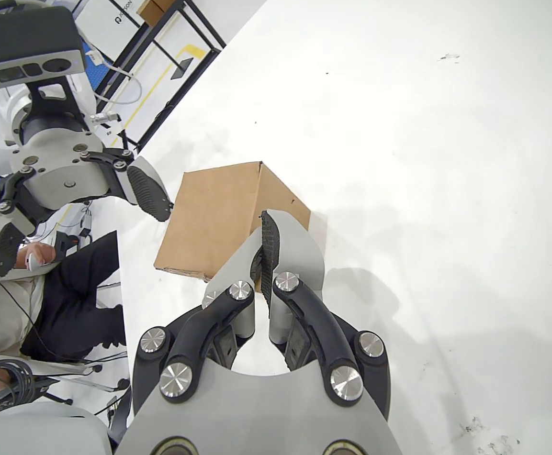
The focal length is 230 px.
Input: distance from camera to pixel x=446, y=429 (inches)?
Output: 4.5in
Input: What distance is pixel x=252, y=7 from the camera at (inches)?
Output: 61.3in
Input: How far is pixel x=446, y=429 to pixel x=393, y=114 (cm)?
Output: 21.9cm
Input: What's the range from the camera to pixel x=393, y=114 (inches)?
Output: 7.4in
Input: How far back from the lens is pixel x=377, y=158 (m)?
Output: 0.186m
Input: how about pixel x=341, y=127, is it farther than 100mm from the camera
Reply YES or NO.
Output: YES
